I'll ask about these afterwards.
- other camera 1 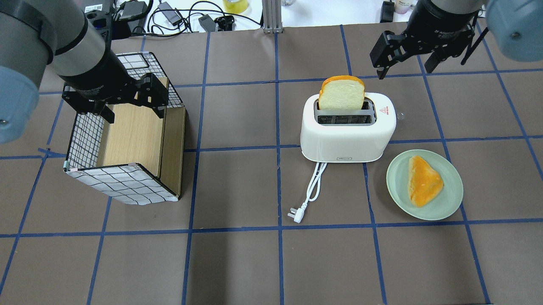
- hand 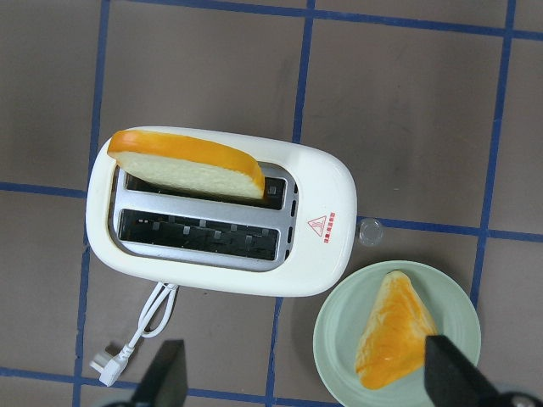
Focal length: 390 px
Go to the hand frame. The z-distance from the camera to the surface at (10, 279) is 19 inches.
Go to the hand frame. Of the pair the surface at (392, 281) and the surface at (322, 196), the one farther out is the surface at (392, 281).
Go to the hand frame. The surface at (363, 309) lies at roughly 19 inches from the camera.
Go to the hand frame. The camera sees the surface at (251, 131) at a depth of 19 inches.
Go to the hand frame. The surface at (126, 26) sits 18 inches from the camera.
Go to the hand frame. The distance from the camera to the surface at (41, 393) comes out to 20 inches.
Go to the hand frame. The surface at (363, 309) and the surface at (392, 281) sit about 2 inches from each other.
